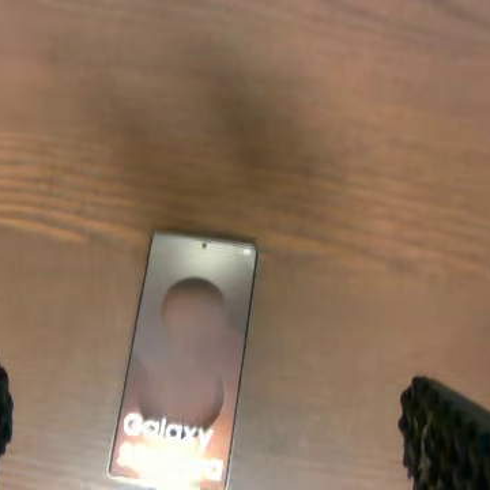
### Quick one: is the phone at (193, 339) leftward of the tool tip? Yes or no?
Yes

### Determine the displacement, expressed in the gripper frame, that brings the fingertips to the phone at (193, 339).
14 mm left, 116 mm down, 169 mm forward

